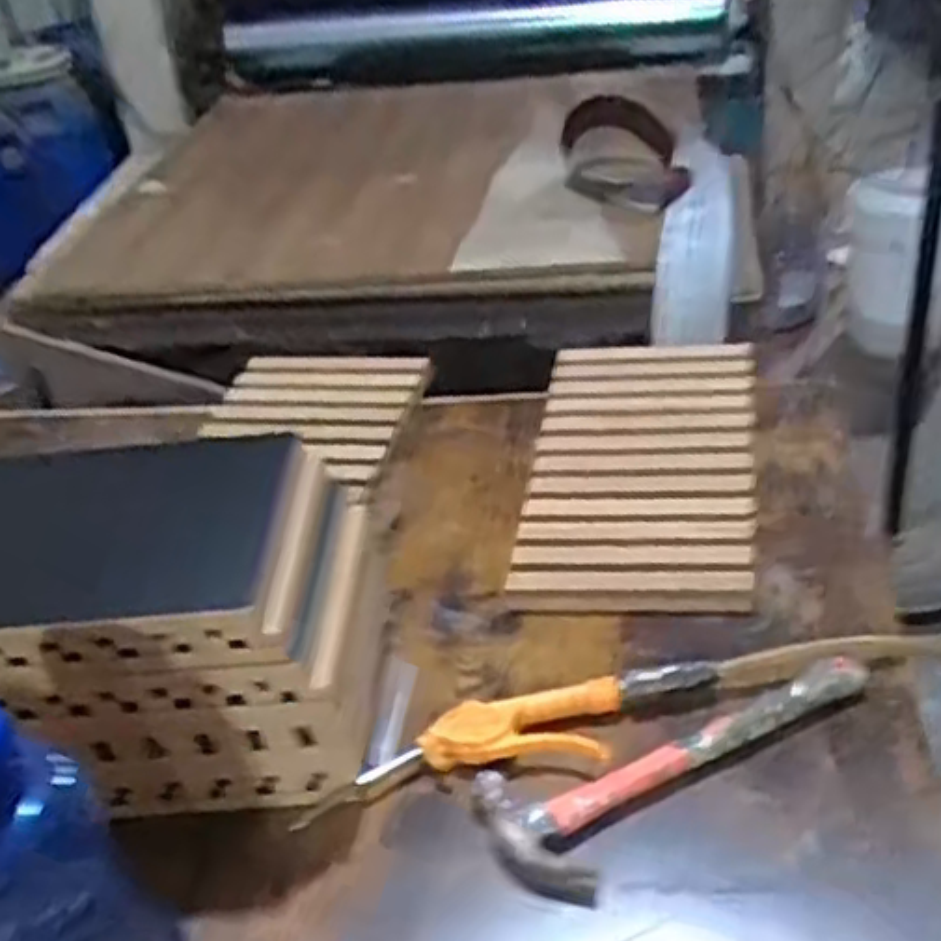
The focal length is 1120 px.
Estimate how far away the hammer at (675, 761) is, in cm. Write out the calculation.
Edge pixels: (475, 815), (866, 686)
Physical size across the view ≈ 26.2 cm
Size in the image = sqrt((866 - 475)^2 + (815 - 686)^2) = 412 px
Depth = focal length * physical size / size in the image = 1120 * 26.2 / 412 = 71.2 cm
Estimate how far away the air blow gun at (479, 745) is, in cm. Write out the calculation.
Edge pixels: (292, 828), (719, 665)
Physical size across the view ≈ 29.6 cm
Size in the image = sqrt((719 - 292)^2 + (828 - 665)^2) = 457 px
Depth = focal length * physical size / size in the image = 1120 * 29.6 / 457 = 72.5 cm
